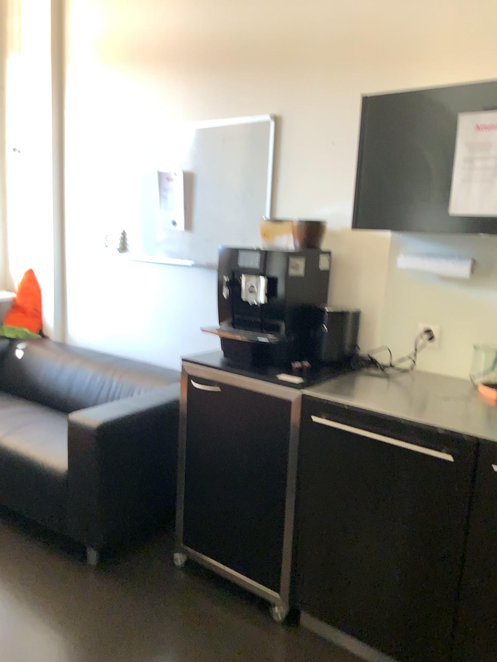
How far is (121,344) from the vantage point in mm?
3314

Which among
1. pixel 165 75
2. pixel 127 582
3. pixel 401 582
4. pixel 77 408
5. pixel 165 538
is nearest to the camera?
pixel 401 582

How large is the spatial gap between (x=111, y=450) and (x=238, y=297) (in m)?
0.80

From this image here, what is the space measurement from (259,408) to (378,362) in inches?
24.1

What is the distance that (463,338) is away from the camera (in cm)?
208

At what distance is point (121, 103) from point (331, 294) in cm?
171

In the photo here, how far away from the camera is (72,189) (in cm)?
347

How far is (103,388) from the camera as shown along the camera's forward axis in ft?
9.70

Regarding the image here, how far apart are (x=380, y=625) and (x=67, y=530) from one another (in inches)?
51.8

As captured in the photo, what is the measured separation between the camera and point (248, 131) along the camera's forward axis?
2.57 m

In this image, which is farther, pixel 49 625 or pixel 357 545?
pixel 49 625

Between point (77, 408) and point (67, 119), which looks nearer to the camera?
point (77, 408)

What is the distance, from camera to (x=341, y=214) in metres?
2.33

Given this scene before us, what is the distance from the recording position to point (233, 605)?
210 cm

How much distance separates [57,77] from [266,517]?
115 inches

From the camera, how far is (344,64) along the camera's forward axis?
2258mm

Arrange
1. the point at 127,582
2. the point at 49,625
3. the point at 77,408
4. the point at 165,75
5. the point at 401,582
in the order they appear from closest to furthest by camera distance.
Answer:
the point at 401,582 → the point at 49,625 → the point at 127,582 → the point at 165,75 → the point at 77,408

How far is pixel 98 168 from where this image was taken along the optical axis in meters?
3.28

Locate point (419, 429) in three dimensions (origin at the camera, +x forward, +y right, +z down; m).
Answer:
(1.60, 0.49, 0.29)

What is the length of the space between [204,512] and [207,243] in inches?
51.5

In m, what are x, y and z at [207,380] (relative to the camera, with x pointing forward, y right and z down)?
(2.12, -0.16, 0.20)

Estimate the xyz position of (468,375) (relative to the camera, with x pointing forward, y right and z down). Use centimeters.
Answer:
(209, 83, 17)
